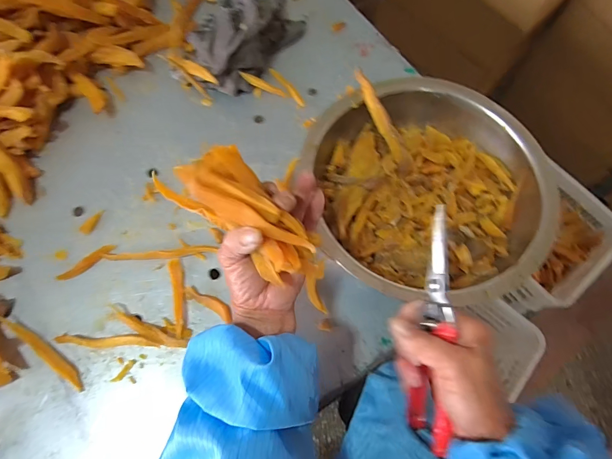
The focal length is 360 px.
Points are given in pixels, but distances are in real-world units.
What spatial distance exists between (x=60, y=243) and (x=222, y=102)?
29.2 cm

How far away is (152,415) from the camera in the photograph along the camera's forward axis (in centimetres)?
39.1

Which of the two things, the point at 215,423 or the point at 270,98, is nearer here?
the point at 215,423

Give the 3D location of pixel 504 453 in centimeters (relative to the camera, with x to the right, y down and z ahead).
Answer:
(13.1, 14.8, 23.7)

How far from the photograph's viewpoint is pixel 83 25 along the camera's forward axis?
54.4cm

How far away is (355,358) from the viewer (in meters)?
0.416

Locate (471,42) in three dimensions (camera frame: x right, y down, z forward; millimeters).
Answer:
(466, -529, 1014)

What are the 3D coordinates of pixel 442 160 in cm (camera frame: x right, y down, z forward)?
(17.3, -8.7, 45.4)

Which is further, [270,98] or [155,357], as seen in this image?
[270,98]

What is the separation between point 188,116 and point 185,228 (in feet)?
0.579

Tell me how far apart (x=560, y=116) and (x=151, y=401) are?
137.9 cm

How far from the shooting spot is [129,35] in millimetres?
540

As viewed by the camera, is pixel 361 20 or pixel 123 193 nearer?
pixel 123 193

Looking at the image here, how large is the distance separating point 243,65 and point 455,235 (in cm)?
37.4

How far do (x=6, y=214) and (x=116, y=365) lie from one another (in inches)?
9.91

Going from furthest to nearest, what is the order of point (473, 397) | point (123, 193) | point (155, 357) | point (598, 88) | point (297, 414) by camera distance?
point (598, 88) → point (123, 193) → point (155, 357) → point (297, 414) → point (473, 397)

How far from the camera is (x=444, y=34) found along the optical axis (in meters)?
1.050

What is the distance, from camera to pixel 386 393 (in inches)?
14.87

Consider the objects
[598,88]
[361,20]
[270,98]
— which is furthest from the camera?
[598,88]

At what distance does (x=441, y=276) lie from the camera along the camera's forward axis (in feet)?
0.972

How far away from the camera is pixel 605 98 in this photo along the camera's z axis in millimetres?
1025

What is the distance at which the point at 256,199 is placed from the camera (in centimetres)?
28.8

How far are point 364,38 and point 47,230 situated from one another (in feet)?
1.799
